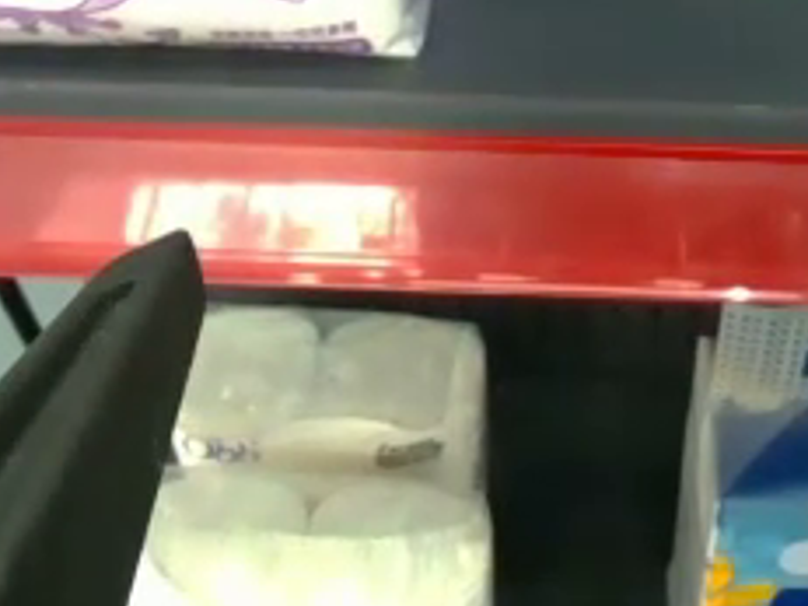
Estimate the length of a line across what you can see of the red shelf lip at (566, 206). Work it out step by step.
Physical size ≈ 3.8 cm
Edge pixels: (563, 293), (569, 143)
Apparent size = √((569 - 563)² + (293 - 143)²) = 150 px
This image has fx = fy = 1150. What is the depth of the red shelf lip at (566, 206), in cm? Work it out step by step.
Distance from the camera = focal length × physical size / apparent size = 1150 × 3.8 / 150 = 29.1 cm
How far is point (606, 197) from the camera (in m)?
0.290
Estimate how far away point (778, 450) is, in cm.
49.5
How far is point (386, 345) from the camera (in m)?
0.603
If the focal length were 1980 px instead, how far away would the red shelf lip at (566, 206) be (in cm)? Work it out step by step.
Distance from the camera = focal length × physical size / apparent size = 1980 × 3.8 / 150 = 50.2 cm
